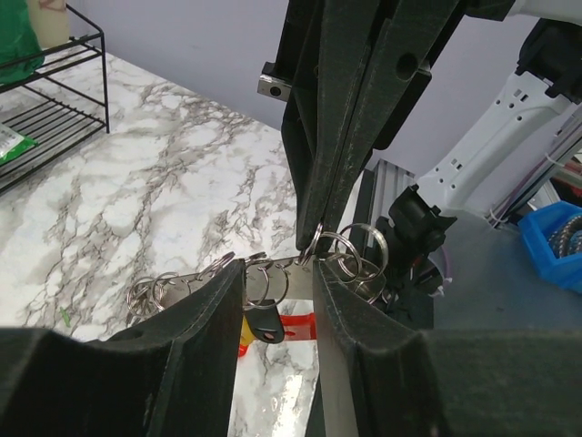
Pixel <358, 127> is at a depth of 137 mm.
Of pixel <556, 209> and pixel <514, 64>, the one nearer the lens is pixel <514, 64>.
Straight-line distance, pixel <514, 64> to pixel <358, 127>: 682 mm.
From the lens, pixel <110, 205> is about 509 mm away.
From the camera, pixel <370, 42> is more distant than pixel <165, 350> by 74 mm.
The straight-line distance between pixel <370, 42> and pixel <110, 205> is 479 mm.
The range from the camera to pixel <235, 300> is 114 mm.
